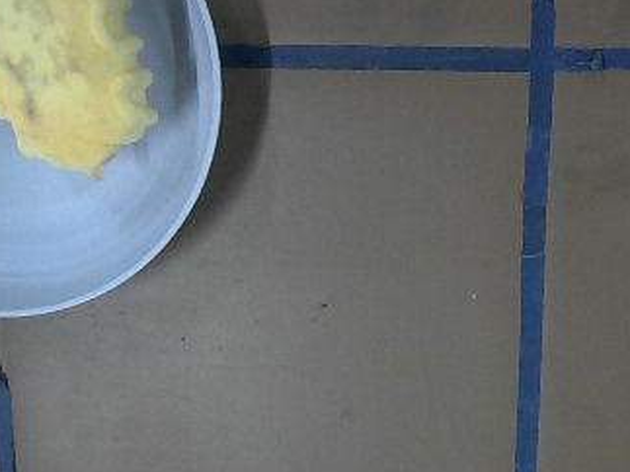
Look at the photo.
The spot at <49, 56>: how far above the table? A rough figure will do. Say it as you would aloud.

Fifty-three millimetres.

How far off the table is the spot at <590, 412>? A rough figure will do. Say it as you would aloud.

Zero millimetres.

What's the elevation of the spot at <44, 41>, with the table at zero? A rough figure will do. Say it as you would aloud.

Fifty-five millimetres.

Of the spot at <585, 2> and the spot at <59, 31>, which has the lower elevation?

The spot at <585, 2>.

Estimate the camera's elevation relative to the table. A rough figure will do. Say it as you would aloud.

Three hundred ninety-six millimetres.

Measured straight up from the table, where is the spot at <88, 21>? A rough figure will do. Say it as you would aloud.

Fifty-three millimetres.

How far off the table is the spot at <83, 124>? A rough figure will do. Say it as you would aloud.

Forty-five millimetres.

